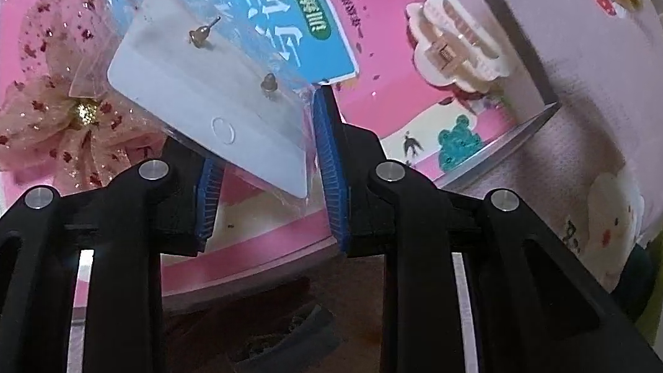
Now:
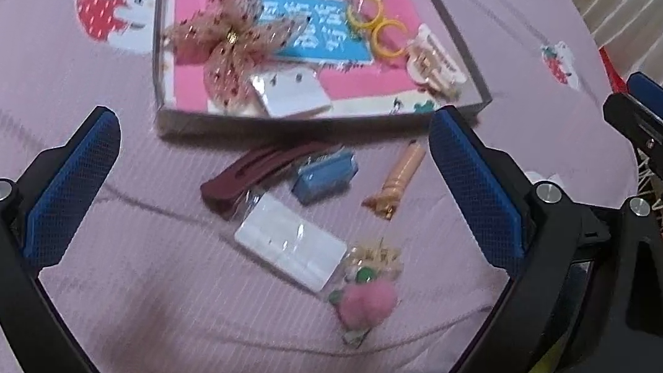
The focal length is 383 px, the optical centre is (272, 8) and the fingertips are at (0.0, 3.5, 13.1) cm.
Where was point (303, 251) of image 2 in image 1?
out of view
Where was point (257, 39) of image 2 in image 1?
[120, 123]
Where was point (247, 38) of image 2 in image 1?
[106, 119]
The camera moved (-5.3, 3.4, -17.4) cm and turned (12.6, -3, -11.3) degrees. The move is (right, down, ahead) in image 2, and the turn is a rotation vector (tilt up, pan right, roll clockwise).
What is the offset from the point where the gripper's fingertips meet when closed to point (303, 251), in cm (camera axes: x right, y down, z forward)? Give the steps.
Match in image 1: out of view, so can't triangulate
Estimated depth ≈ 20.7 cm
Right of the camera ≈ 2.0 cm
Down from the camera ≈ 15.4 cm
Offset = (right, down, depth) − fingertips = (2.0, 15.4, 20.7) − (0.0, 3.5, 13.1) = (2.0, 11.9, 7.6) cm
Between the fingers? no
